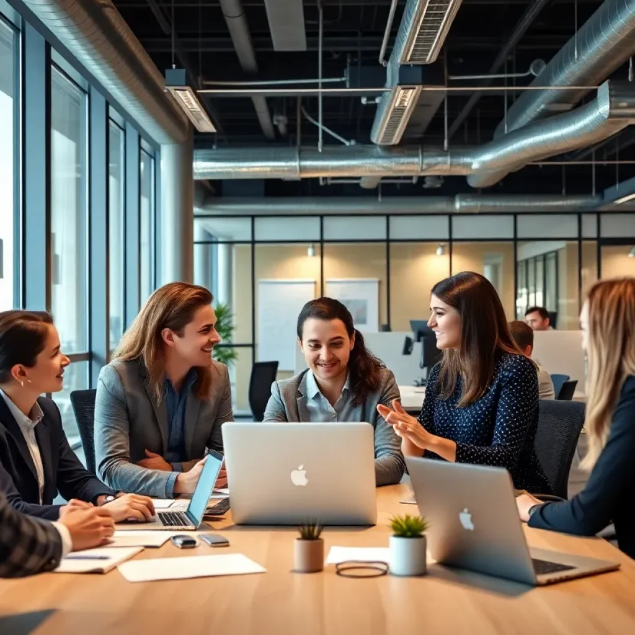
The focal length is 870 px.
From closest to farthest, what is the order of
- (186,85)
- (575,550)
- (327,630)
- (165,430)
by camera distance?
(327,630) < (575,550) < (165,430) < (186,85)

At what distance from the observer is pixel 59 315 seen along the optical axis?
282 inches

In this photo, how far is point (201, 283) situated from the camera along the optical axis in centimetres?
1386

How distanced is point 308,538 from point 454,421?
122 centimetres

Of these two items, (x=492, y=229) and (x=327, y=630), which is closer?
(x=327, y=630)

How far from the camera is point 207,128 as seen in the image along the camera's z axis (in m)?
7.73

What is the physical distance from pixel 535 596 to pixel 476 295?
4.66 feet

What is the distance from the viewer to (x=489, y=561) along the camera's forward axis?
1870mm

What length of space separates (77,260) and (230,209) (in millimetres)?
5761

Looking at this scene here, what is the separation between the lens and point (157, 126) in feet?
26.3

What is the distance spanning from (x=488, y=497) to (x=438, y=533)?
8.9 inches

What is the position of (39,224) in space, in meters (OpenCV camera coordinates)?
(-1.89, -0.63, 5.89)

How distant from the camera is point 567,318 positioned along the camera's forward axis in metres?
13.8

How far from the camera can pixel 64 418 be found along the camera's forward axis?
7.31 metres

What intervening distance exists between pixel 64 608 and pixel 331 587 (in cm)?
54

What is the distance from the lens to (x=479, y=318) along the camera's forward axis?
299 centimetres

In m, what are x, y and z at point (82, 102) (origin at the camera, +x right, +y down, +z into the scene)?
(-2.13, -1.95, 7.86)

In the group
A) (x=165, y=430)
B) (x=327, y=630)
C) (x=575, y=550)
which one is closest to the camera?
(x=327, y=630)

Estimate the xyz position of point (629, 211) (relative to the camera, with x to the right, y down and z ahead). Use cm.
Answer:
(487, -165, 1352)

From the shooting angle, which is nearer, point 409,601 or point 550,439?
point 409,601

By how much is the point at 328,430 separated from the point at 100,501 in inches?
35.6

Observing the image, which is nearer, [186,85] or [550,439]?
[550,439]

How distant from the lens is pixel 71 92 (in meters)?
7.60
